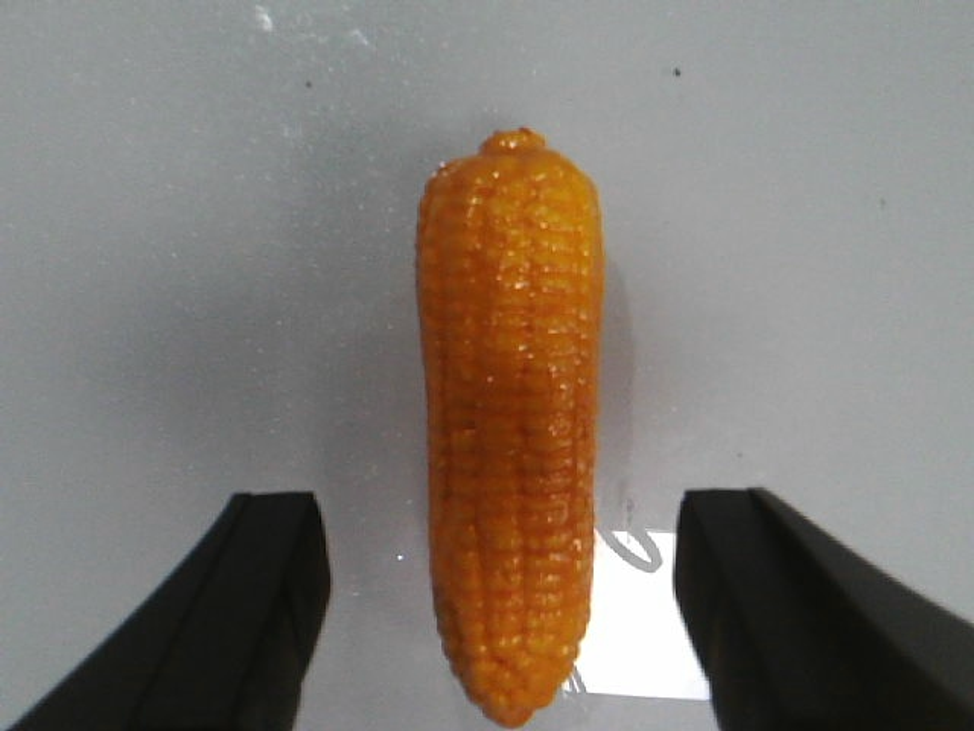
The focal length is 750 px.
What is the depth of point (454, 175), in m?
0.17
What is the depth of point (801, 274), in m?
0.20
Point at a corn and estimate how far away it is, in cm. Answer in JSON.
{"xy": [509, 232], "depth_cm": 15.9}
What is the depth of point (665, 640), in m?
0.20
